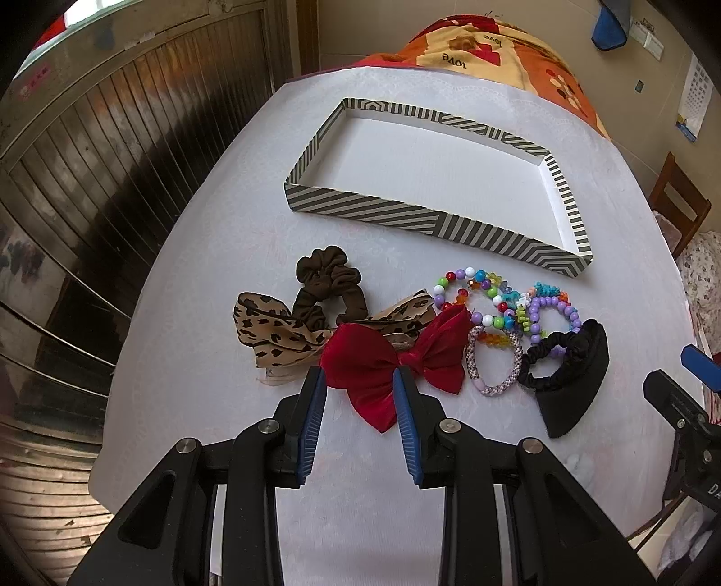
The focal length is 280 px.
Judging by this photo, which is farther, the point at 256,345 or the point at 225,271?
the point at 225,271

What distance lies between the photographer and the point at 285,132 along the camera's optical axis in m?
0.340

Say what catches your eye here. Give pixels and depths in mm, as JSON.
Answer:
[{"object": "leopard-print bow", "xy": [276, 336], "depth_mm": 177}, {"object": "brown scrunchie", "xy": [326, 289], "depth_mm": 208}, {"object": "red velvet bow", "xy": [383, 364], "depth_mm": 179}, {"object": "striped shallow box", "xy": [386, 213], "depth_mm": 246}]

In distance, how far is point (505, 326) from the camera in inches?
7.82

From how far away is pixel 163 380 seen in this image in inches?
7.45

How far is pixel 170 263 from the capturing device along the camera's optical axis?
0.783 feet

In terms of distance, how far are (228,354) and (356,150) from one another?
0.283 m

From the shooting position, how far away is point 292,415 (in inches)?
3.31

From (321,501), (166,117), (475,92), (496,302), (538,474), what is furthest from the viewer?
(475,92)

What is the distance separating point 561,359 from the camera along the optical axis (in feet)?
0.681

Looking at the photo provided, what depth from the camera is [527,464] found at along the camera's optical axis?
57mm

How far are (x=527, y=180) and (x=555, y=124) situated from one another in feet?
0.730

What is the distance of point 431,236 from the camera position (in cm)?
25.9

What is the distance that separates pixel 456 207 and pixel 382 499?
288 millimetres

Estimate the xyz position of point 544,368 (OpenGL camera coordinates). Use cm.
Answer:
(16.5, -5.9, -20.4)

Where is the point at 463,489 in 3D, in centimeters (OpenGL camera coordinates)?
(2.4, -4.4, -5.2)

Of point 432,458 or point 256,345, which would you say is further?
point 256,345

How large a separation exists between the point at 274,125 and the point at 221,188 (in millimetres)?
151
